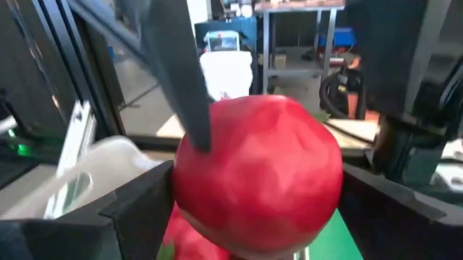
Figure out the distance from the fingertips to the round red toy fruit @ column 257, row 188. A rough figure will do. 4 centimeters
